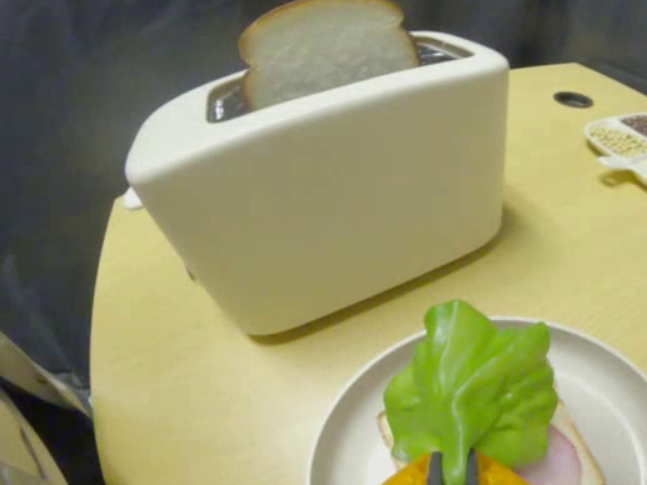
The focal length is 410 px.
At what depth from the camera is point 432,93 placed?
7.16 inches

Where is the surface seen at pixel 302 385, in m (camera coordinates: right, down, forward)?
(-0.019, 0.109, 0.264)

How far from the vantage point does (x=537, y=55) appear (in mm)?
681

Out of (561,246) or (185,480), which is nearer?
(185,480)

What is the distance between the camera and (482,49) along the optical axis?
202 mm

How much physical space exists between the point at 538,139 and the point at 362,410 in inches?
14.97

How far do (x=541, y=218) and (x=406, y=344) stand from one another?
192mm

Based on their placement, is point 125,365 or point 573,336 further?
point 125,365

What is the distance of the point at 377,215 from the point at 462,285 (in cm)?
10.5

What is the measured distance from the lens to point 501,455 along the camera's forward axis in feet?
0.401

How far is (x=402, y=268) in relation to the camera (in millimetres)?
274

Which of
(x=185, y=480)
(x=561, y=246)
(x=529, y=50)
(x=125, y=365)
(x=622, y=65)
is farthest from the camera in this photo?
(x=529, y=50)

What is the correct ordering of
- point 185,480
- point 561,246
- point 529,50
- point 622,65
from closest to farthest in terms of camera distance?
point 185,480, point 561,246, point 622,65, point 529,50

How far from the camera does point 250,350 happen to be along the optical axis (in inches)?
11.73

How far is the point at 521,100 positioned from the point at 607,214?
0.270 m

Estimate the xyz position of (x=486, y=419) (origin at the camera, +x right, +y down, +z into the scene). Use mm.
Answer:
(55, 73, 125)

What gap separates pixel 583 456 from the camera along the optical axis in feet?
0.490

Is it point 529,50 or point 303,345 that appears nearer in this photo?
point 303,345

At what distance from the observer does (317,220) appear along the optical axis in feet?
0.729

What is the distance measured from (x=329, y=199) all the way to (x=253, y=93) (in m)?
0.079

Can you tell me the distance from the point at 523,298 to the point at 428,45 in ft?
0.707

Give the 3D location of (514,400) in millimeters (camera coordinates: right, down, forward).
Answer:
(70, 69, 131)

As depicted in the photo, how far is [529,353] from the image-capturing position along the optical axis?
0.448 ft
